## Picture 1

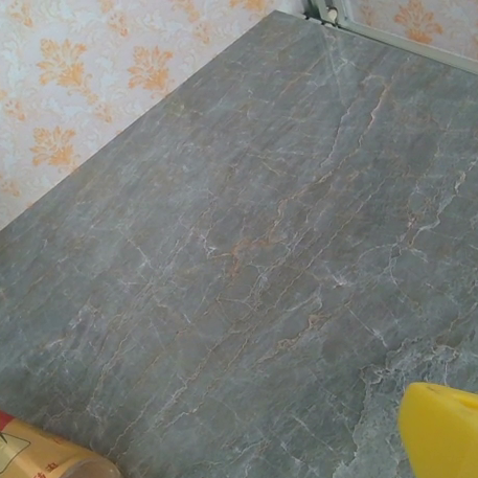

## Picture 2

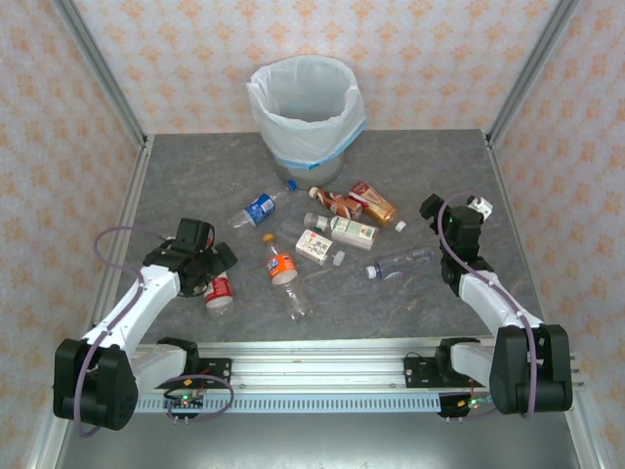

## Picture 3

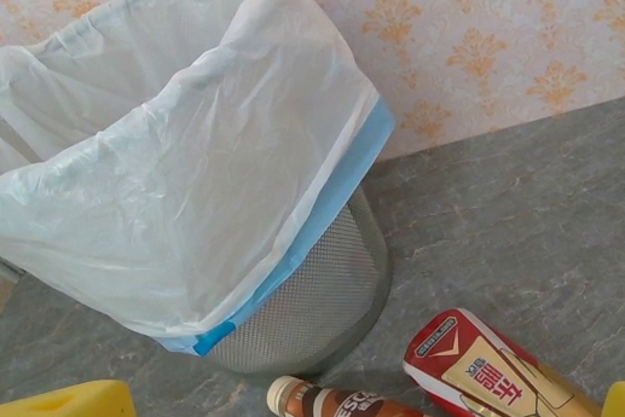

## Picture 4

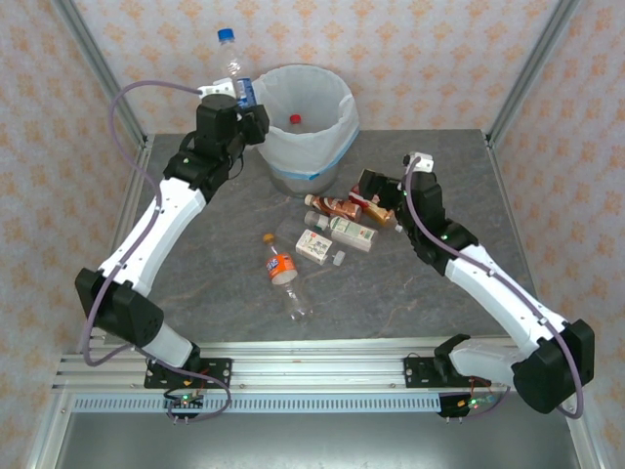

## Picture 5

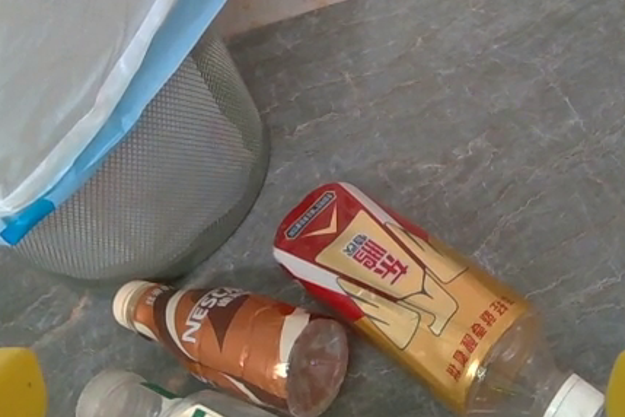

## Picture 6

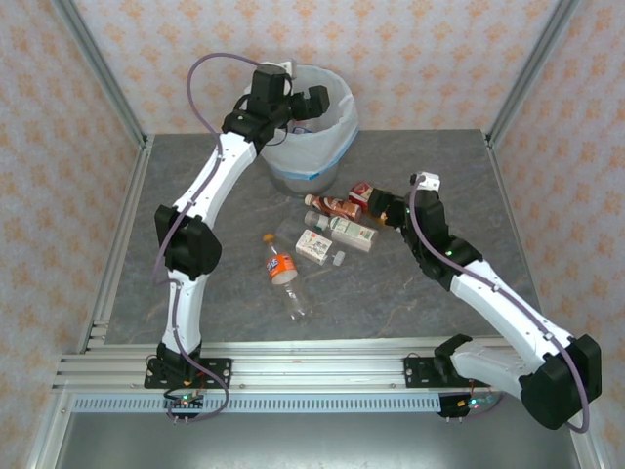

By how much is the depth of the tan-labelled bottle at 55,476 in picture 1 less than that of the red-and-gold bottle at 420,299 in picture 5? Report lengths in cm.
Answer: 7.5 cm.
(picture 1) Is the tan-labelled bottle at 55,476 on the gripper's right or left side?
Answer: Left.
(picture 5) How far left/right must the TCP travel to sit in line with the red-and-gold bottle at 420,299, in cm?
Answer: Right: 4.6 cm.
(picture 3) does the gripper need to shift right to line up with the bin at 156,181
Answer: Nope.
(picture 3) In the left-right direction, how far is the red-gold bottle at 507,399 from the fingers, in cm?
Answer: Right: 8.5 cm.
